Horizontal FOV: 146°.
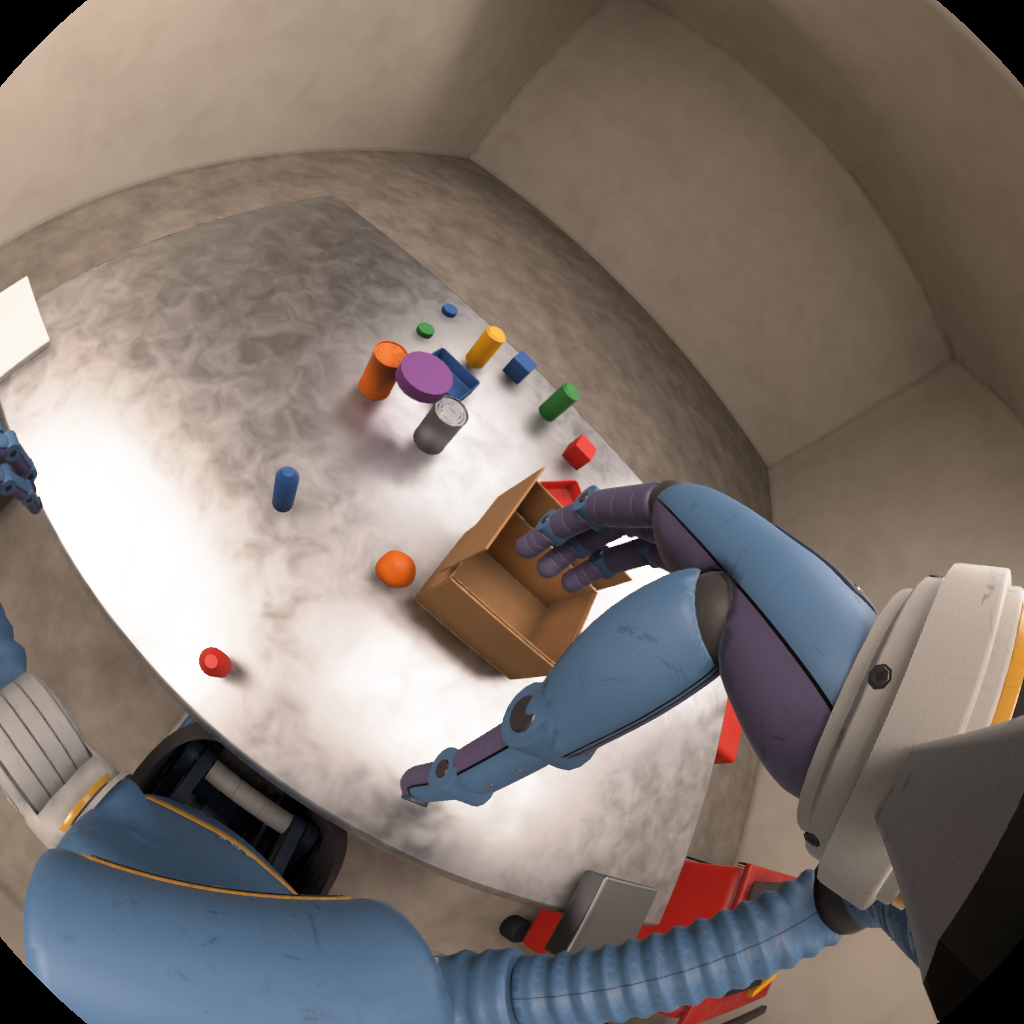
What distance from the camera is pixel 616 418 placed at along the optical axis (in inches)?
109.23

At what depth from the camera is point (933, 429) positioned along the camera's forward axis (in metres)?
2.56

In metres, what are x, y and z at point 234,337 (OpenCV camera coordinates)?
(-0.476, -0.300, 0.528)

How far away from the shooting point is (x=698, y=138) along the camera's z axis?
2.75 meters

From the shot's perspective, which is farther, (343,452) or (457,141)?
(457,141)

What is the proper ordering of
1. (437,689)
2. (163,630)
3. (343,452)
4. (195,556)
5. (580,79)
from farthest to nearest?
(580,79) → (343,452) → (437,689) → (195,556) → (163,630)

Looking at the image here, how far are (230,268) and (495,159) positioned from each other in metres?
5.32

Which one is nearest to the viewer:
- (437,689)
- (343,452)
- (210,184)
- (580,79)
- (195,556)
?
(195,556)

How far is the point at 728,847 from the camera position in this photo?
5.767 ft

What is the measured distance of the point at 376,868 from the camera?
89.3 cm

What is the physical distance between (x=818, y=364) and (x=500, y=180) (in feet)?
15.64

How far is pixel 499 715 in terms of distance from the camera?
21.81 inches

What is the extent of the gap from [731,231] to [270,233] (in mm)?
4876

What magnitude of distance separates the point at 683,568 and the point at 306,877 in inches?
29.66

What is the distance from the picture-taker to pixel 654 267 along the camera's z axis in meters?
4.10

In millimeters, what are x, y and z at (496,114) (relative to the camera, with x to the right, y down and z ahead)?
(-197, -5061, 3313)

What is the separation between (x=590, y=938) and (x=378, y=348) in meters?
1.05

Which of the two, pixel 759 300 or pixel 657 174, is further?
pixel 759 300

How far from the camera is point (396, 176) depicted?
2672mm

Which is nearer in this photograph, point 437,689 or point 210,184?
point 437,689

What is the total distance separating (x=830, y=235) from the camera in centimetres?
274.5

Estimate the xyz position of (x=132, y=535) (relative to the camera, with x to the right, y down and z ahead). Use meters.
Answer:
(-0.484, 0.030, 0.349)

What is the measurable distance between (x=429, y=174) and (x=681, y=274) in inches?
123.08
